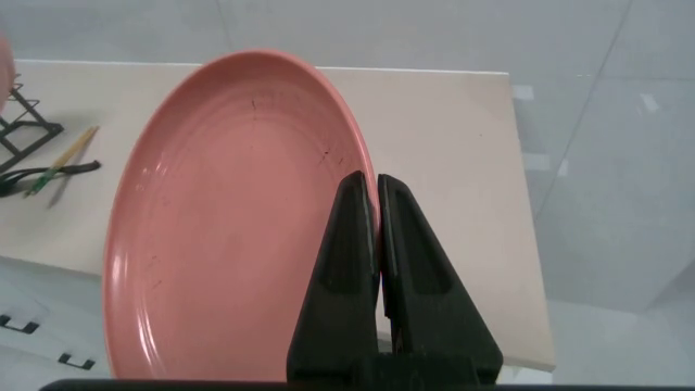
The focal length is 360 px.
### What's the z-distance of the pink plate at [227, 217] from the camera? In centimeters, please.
19.9

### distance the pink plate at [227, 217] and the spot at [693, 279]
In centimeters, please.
118.8

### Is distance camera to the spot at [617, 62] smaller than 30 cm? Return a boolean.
false

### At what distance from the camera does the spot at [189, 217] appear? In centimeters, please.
21.4

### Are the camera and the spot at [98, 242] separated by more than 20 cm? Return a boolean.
true

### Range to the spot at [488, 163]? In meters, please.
0.507

